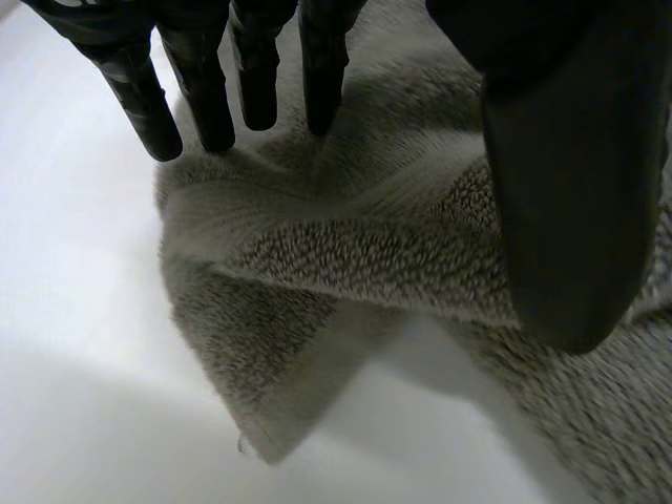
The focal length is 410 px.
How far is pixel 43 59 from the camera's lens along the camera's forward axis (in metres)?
0.453

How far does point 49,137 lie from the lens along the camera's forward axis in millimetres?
346

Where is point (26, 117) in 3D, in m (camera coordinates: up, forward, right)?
(0.131, 0.387, -0.294)

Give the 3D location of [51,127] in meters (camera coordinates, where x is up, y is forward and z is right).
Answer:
(0.111, 0.355, -0.248)

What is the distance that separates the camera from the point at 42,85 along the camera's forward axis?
41.4cm

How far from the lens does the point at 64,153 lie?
0.321 metres

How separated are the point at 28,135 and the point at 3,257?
155mm

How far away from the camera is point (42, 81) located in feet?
1.376

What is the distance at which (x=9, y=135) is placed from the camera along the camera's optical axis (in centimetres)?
37.7

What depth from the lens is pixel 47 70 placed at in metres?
0.429

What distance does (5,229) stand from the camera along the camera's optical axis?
0.934ft

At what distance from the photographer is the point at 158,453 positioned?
0.159m

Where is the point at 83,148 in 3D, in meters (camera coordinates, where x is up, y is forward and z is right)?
(0.082, 0.315, -0.195)
